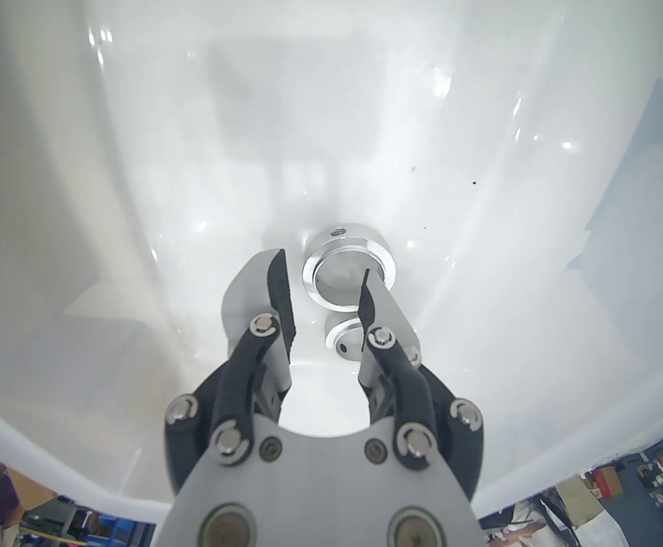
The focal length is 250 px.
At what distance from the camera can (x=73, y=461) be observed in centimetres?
10.1

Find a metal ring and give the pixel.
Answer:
(356, 244)

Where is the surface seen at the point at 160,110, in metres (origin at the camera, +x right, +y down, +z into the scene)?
(-0.069, -0.070, 0.099)

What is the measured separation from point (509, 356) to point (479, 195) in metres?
0.153

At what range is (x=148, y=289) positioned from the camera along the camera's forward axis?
15.7 cm

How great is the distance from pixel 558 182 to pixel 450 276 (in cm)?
6.9

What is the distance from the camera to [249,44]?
8.7 cm

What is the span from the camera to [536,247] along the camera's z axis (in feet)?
0.444

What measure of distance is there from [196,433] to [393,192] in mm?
121

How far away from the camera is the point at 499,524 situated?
1.690 meters

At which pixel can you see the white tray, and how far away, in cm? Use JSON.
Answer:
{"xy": [466, 155], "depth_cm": 10.9}

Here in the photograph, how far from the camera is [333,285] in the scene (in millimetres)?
142

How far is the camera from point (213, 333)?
17.8 cm

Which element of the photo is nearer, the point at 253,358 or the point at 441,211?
the point at 253,358

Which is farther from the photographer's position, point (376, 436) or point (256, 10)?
point (256, 10)

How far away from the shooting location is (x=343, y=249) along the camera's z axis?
122 millimetres

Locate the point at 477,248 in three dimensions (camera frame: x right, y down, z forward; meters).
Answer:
(0.086, -0.016, 0.136)

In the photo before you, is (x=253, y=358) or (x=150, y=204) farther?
(x=150, y=204)

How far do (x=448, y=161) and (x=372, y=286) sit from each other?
0.066m
